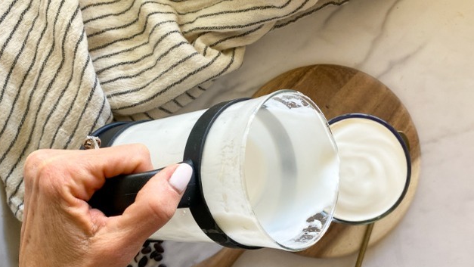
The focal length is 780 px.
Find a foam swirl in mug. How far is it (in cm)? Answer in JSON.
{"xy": [368, 168], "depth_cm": 61.2}
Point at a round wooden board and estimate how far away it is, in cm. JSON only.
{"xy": [348, 100], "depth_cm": 64.1}
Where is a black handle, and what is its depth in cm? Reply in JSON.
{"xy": [130, 189], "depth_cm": 45.1}
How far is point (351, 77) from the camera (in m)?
0.644
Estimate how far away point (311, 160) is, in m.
0.516
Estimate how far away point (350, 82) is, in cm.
64.4
